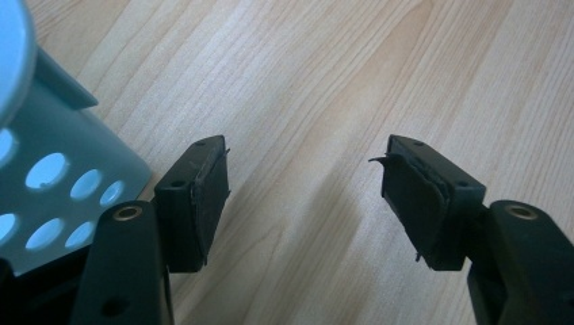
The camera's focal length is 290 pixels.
the blue basket at (48, 182) ↔ point (511, 127) distance - 18 centimetres.
point (146, 34) to point (27, 248) dist - 10 centimetres.
point (175, 192) z distance from camera - 7 centimetres.
farther from viewpoint the blue basket at (48, 182) vs point (511, 127) - Point (511, 127).
real distance point (290, 297) to point (567, 161) - 14 centimetres.
lens-to-point (146, 34) distance - 13 centimetres.
far object point (332, 44) vs point (290, 297) - Point (332, 44).
farthest of point (27, 248) and point (567, 161) - Point (567, 161).
